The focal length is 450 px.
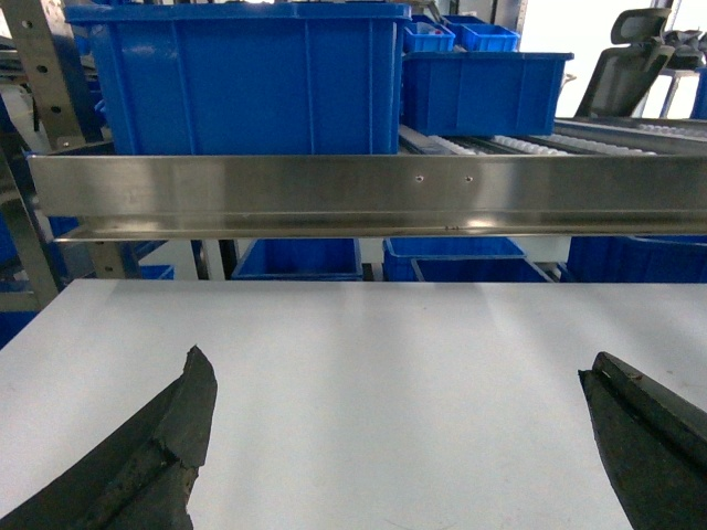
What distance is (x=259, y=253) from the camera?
59.44 inches

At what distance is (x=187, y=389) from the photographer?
8.7 cm

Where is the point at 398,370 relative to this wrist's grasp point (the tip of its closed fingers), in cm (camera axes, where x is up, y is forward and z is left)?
(-8.0, 36.9, -2.4)

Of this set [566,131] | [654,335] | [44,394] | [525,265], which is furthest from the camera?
[525,265]

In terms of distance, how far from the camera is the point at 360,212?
1.772 feet

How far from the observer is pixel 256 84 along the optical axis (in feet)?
1.58

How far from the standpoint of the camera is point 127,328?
0.53 meters

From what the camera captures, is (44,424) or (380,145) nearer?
(44,424)

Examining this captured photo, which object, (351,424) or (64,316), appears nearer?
(351,424)

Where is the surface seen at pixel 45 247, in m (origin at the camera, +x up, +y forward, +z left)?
(0.040, 0.690, 0.503)

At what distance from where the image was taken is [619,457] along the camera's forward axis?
87mm

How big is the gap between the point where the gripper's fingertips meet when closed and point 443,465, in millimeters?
306

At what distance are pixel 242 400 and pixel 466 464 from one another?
0.21 metres

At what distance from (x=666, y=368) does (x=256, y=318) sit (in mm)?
466

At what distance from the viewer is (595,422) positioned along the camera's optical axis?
0.319ft

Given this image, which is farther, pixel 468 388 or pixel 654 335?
pixel 654 335

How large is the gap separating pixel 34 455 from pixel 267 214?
324 millimetres

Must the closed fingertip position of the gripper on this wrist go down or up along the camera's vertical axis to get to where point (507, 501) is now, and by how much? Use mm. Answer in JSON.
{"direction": "down", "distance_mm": 154}

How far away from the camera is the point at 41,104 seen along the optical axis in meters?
0.58

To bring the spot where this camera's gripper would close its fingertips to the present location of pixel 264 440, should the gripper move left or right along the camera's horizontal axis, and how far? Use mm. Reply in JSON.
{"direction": "left", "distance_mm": 98}

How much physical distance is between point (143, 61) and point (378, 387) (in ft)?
1.39

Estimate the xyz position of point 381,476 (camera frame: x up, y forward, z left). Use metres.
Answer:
(-0.165, 0.358, -0.012)

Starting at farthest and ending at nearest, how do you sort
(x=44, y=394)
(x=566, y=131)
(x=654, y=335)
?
(x=566, y=131) > (x=654, y=335) > (x=44, y=394)

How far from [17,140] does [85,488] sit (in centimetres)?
73.7

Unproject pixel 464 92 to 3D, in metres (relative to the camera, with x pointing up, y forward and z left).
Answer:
(0.395, 0.969, -0.212)

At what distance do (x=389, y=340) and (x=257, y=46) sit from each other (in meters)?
0.35

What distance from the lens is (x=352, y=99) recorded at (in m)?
0.49
